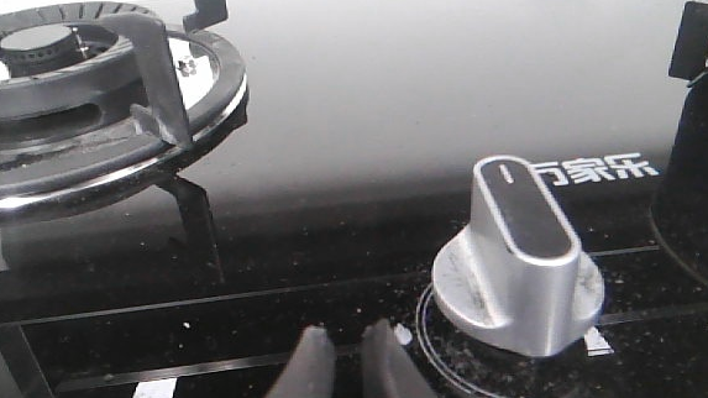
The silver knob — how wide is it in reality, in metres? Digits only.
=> 0.039
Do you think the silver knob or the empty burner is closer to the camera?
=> silver knob
